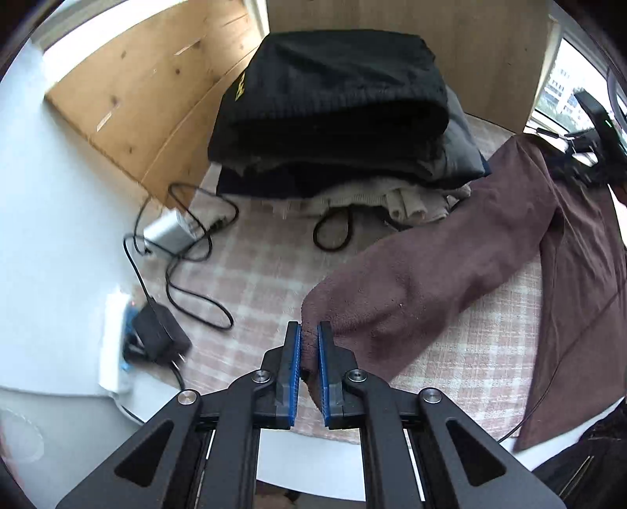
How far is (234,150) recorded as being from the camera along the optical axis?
17.7 centimetres

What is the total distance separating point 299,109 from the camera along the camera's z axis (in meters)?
0.14

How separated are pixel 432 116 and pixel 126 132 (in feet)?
0.98

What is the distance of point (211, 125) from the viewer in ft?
0.96

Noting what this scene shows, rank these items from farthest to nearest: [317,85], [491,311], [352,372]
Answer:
[491,311], [317,85], [352,372]

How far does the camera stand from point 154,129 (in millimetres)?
213

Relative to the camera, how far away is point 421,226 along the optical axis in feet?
0.64

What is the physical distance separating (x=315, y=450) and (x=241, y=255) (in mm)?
217

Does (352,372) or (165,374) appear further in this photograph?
(165,374)

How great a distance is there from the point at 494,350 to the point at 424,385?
0.293ft

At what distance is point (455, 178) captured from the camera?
16.9 centimetres

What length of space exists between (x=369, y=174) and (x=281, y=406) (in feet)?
0.63

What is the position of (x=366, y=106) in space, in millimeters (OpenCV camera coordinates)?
(37, -107, 134)

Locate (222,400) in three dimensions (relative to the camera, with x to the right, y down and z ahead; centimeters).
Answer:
(-3.1, 4.7, 7.0)

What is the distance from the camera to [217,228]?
0.27 m

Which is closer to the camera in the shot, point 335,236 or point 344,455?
point 344,455

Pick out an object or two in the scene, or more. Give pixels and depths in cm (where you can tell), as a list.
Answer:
- pink plaid cloth [259,274]: 24.6 cm
- black cable [168,282]
- brown fleece sleeve [423,282]
- black charger [157,333]: 19.9 cm

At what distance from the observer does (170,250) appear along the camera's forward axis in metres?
0.25
